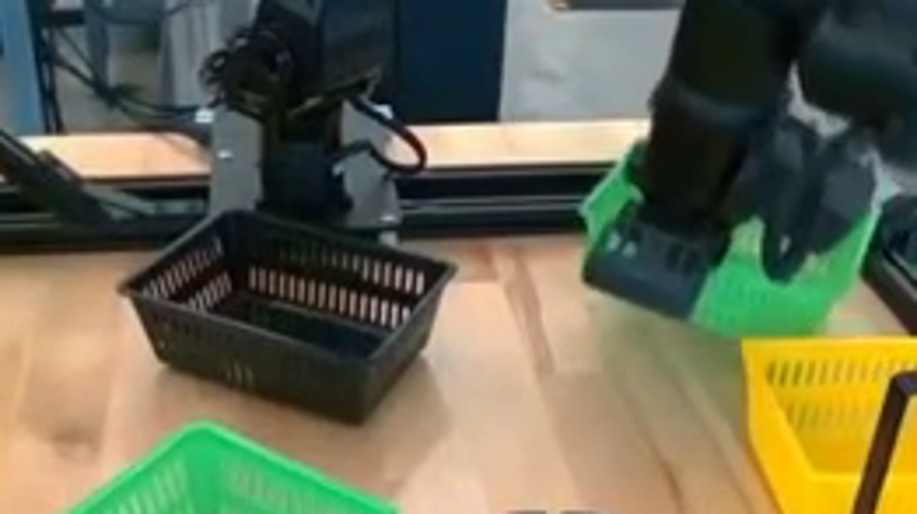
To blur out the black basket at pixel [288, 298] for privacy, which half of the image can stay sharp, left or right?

Right.

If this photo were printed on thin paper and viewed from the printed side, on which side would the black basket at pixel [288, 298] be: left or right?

Left.

